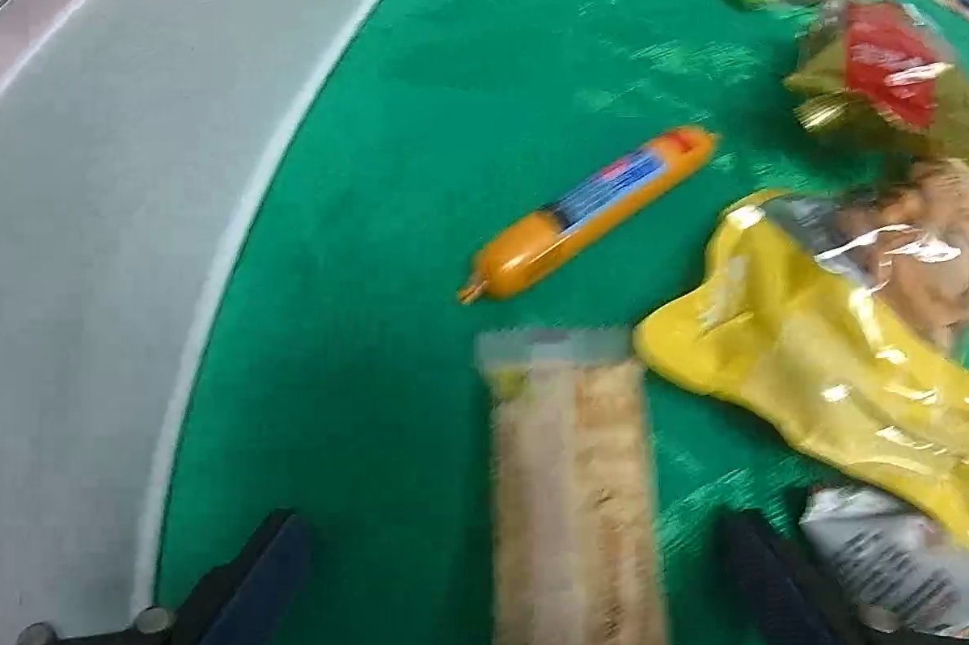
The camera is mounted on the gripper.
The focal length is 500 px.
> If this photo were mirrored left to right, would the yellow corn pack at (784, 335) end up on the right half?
no
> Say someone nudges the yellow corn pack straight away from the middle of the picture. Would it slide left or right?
right
